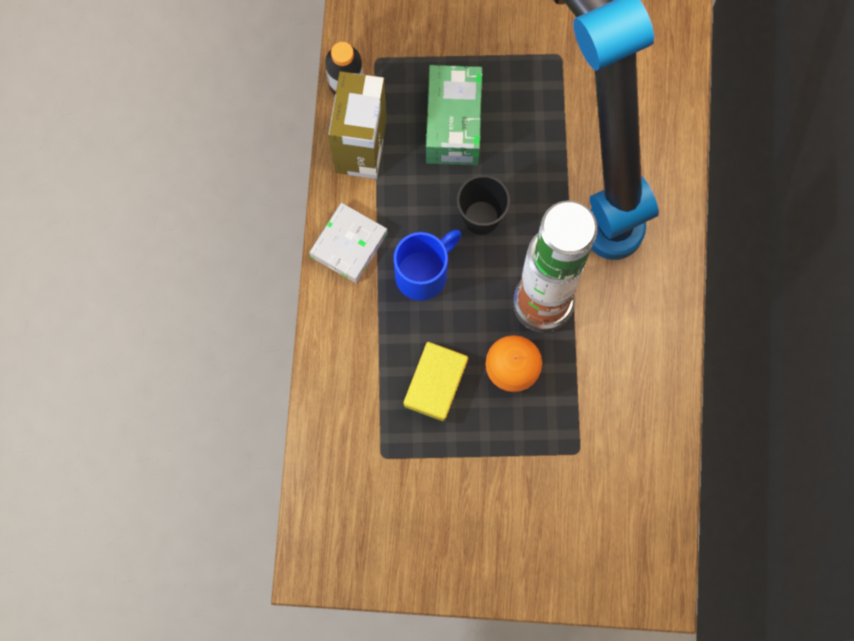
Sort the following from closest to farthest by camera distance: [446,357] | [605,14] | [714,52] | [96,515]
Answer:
[605,14]
[446,357]
[96,515]
[714,52]

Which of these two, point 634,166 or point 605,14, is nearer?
point 605,14

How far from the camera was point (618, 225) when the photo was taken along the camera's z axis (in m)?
2.02

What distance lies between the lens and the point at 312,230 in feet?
7.09

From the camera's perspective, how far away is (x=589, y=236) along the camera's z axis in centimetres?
176.5

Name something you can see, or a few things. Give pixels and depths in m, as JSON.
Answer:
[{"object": "can", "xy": [565, 239], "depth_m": 1.764}, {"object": "box", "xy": [349, 243], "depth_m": 2.128}]

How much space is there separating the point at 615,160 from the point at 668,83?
0.35m

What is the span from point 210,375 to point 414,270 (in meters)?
0.74

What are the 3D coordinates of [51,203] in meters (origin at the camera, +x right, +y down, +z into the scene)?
(-0.704, -0.219, 2.831)

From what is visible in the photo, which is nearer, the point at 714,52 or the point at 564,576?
the point at 564,576

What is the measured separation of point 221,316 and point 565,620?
1.02 meters

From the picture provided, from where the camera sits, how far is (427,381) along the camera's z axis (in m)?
2.08

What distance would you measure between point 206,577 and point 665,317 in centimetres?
101.4

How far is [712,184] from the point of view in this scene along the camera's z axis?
109.86 inches

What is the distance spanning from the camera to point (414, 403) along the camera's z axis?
2072 mm

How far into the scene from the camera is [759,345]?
2275 millimetres

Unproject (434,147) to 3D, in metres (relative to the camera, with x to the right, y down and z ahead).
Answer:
(0.011, -0.242, 2.115)

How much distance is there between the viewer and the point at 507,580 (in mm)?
2047
